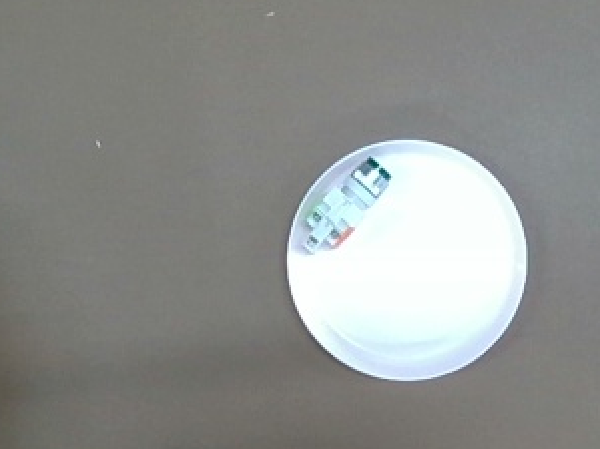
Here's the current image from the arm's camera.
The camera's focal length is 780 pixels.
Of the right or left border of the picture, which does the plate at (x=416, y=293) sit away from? Left
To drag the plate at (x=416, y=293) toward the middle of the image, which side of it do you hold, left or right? Left
